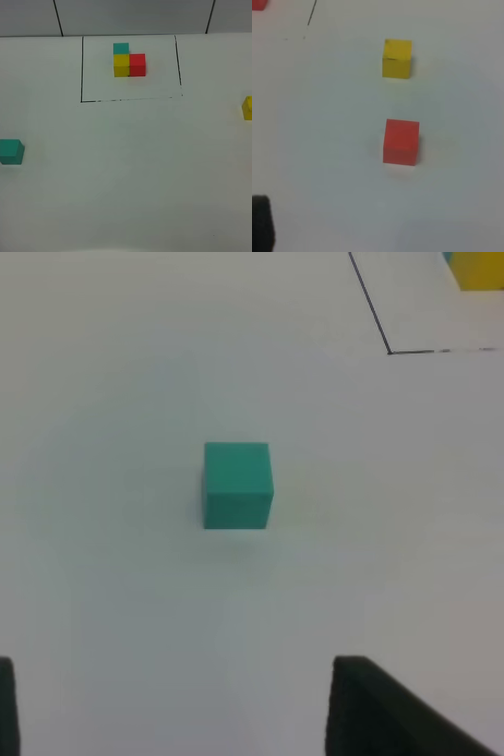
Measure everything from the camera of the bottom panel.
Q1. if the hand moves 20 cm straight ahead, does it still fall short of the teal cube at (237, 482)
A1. Yes.

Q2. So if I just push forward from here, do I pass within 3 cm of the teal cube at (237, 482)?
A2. No.

